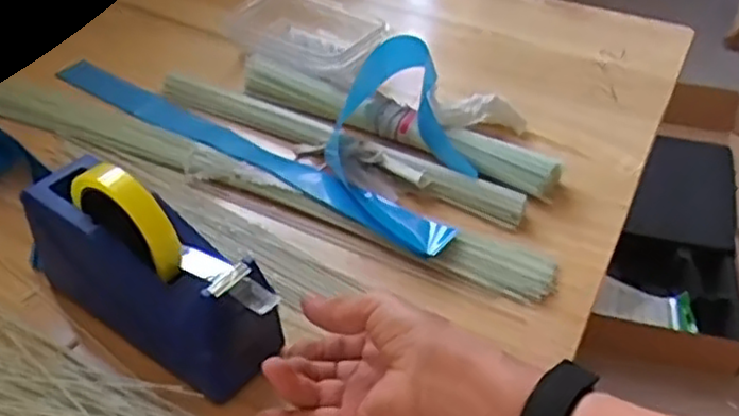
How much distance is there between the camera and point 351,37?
881 millimetres

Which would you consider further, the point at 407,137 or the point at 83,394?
the point at 407,137

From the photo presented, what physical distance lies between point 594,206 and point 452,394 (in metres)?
0.344

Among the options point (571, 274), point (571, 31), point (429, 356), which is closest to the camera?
point (429, 356)

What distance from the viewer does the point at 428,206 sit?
0.684m

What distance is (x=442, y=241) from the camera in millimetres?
611

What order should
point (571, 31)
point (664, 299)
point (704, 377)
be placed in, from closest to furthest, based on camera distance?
point (571, 31)
point (704, 377)
point (664, 299)

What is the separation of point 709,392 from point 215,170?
0.837 metres

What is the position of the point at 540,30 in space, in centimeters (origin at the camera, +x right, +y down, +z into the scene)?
(22.5, -23.4, 97.5)

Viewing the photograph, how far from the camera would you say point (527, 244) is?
0.648 meters

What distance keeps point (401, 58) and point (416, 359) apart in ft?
1.322

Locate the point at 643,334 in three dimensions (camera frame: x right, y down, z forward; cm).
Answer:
(42.4, 19.6, 114.6)

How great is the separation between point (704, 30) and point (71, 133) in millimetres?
1687

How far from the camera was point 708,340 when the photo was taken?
114.0cm

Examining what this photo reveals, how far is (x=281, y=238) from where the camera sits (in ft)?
2.127

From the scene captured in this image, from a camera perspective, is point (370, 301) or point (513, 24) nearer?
point (370, 301)

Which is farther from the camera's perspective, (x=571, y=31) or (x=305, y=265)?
(x=571, y=31)

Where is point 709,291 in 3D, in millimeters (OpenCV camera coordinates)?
(555, 136, 1209)

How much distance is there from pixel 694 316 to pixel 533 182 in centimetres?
67.6

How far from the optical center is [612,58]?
2.872ft

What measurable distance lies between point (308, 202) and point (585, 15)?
0.501 meters

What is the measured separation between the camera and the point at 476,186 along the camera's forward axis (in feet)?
2.211

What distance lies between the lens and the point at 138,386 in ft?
1.729
